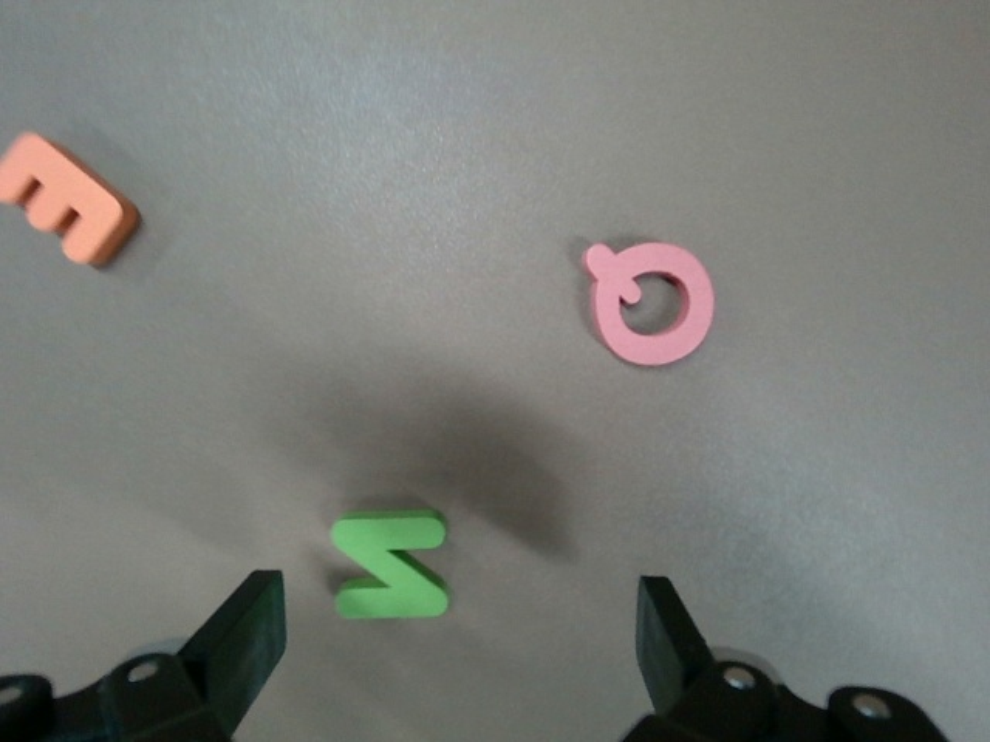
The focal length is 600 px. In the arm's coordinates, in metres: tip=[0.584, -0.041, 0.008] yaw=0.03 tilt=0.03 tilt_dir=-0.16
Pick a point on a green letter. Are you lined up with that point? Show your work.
Green letter: at (392, 563)
Spot straight below the gripper: (463, 582)
Error right in the picture ≈ -0.020 m
Error up in the picture ≈ 0.010 m
Picture right, in the arm's axes = (cos(yaw), sin(yaw)) = (cos(0.03), sin(0.03)) = (1.000, 0.030)
Picture up, in the arm's axes = (-sin(yaw), cos(yaw)) = (-0.030, 1.000)
Move = error right × picture right + error up × picture up = -0.020 × (1.000, 0.030) + 0.010 × (-0.030, 1.000) = (-0.020, 0.009) m
Goal = tip + move = (0.584, -0.041) + (-0.020, 0.009) = (0.564, -0.032) m
Distance to move = √((-0.020)² + 0.009²) = 0.022 m
Lined up (within 0.02 m)? 0.022 ≥ 0.02, so no
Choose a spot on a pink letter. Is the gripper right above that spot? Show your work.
Pink letter: at (648, 302)
Spot straight below the gripper: (463, 582)
Error right in the picture ≈ 0.054 m
Error up in the picture ≈ 0.081 m
Picture right, in the arm's axes = (cos(yaw), sin(yaw)) = (cos(0.03), sin(0.03)) = (1.000, 0.030)
Picture up, in the arm's axes = (-sin(yaw), cos(yaw)) = (-0.030, 1.000)
Move = error right × picture right + error up × picture up = 0.054 × (1.000, 0.030) + 0.081 × (-0.030, 1.000) = (0.052, 0.083) m
Goal = tip + move = (0.584, -0.041) + (0.052, 0.083) = (0.636, 0.042) m
Distance to move = √(0.052² + 0.083²) = 0.098 m
Lined up (within 0.02 m)? 0.098 ≥ 0.02, so no
